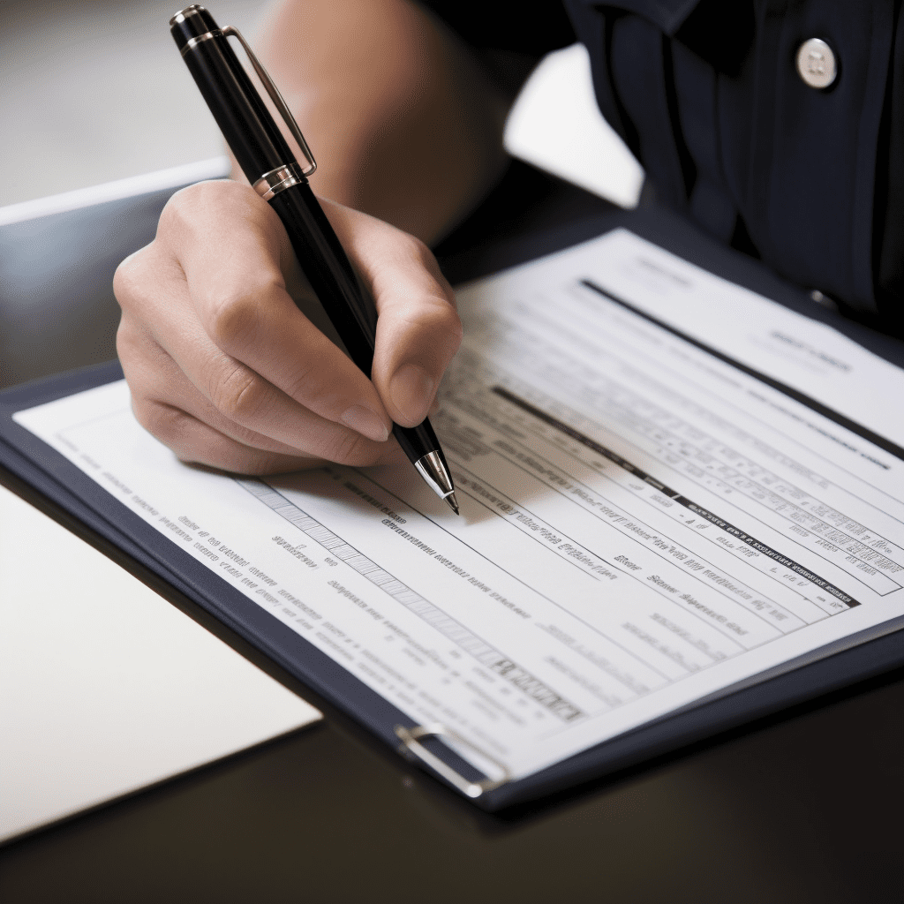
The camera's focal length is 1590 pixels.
how far the pen clip @ [274, 98] from the pen @ [293, 204] Best guess: 1.4 inches.
What's the 3D distance the spot at pixel [117, 749] to the clipboard clip @ [444, 767]? About 2.6 inches apart.
checking depth order, the pen clip @ [274, 98] or the clipboard clip @ [444, 767] nearer the camera? I'd say the clipboard clip.
Which of the spot at pixel [790, 523] and the spot at pixel [613, 300] is at the greater distance from the camera? I think the spot at pixel [613, 300].
How far does the pen @ [293, 204] lie from the point of view of this shot? 14.8 inches from the camera.
